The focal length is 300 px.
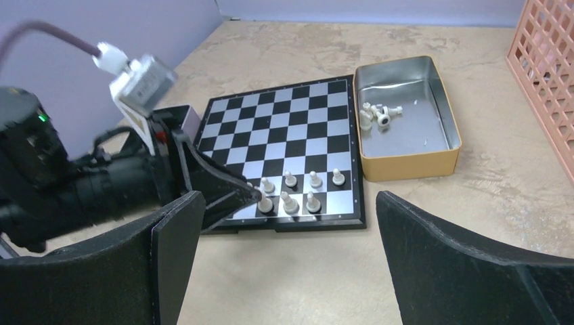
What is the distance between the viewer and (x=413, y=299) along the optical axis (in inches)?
4.13

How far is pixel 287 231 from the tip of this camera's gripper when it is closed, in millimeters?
239

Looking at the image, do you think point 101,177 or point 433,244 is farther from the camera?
point 101,177

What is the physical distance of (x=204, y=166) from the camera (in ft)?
0.87

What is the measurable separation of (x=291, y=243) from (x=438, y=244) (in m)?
0.29

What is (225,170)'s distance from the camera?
339 millimetres

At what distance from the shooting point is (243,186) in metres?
0.30

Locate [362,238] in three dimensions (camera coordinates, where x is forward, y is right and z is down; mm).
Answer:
(348, 83, 84)

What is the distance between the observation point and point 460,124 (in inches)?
16.06

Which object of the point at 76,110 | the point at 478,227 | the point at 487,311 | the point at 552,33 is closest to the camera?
the point at 487,311

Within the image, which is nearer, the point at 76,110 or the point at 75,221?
the point at 75,221

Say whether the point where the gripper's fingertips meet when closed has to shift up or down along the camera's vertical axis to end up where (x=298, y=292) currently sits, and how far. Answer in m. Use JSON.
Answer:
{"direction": "down", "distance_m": 0.126}

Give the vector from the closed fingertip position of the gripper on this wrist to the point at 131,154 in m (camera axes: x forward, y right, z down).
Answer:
(0.105, -0.138, -0.027)

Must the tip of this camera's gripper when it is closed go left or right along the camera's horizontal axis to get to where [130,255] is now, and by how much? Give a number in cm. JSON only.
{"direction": "left", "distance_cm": 4.4}

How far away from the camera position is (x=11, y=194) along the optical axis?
197 mm

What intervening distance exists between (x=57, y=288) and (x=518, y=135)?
468 millimetres

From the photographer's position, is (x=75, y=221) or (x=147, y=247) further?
(x=75, y=221)

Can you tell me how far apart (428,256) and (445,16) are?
619 mm

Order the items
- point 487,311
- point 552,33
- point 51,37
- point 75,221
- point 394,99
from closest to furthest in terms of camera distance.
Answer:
1. point 487,311
2. point 75,221
3. point 552,33
4. point 394,99
5. point 51,37

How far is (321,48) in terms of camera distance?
61.0 centimetres

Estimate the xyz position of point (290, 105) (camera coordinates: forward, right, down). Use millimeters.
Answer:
(500, -3, -105)

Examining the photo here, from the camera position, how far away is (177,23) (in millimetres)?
741

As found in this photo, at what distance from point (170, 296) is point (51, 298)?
0.06m

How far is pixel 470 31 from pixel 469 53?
65 millimetres

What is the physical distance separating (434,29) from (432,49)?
64 millimetres

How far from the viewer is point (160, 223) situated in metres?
0.10

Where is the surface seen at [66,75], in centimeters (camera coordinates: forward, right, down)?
(56.8, -44.2, -18.0)
